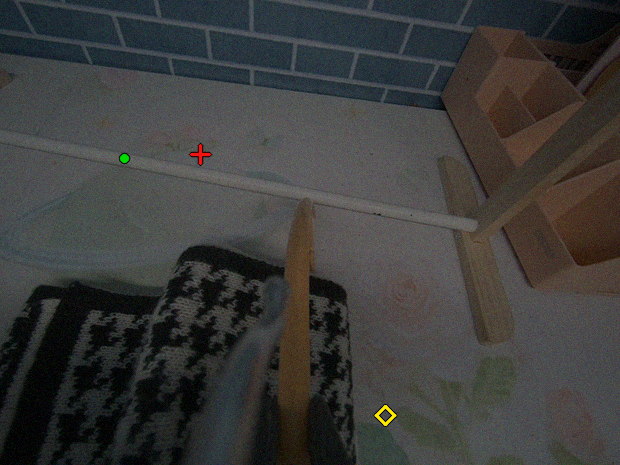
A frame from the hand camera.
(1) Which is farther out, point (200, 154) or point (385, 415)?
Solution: point (200, 154)
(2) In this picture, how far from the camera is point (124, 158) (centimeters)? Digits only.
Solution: 27.8
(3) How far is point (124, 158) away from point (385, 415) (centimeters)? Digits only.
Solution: 33.5
